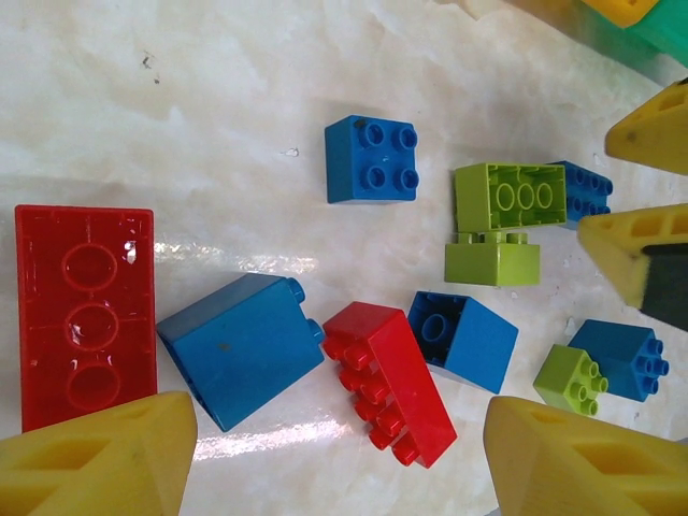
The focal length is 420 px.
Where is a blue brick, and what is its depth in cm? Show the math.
Location: (464, 339)
Edges: (410, 312), (510, 357)
Apparent span = √((510 − 410)² + (357 − 312)²) = 110 px
Physical span ≈ 4.9 cm
Depth = focal length × physical span / apparent span = 420 × 4.9 / 110 = 18.7 cm
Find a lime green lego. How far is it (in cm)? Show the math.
Location: (500, 196)
Edges: (509, 164), (511, 228)
Apparent span = √((511 − 509)² + (228 − 164)²) = 64 px
Physical span ≈ 3.1 cm
Depth = focal length × physical span / apparent span = 420 × 3.1 / 64 = 20.3 cm
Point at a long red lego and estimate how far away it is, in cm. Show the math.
Location: (371, 339)
Edges: (350, 305), (432, 464)
Apparent span = √((432 − 350)² + (464 − 305)²) = 179 px
Physical span ≈ 7.0 cm
Depth = focal length × physical span / apparent span = 420 × 7.0 / 179 = 16.4 cm
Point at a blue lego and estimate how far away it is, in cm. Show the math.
Location: (242, 343)
Edges: (186, 380), (302, 313)
Apparent span = √((302 − 186)² + (380 − 313)²) = 134 px
Physical span ≈ 3.9 cm
Depth = focal length × physical span / apparent span = 420 × 3.9 / 134 = 12.2 cm
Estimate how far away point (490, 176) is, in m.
0.20
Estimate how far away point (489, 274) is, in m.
0.19
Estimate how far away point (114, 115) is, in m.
0.13
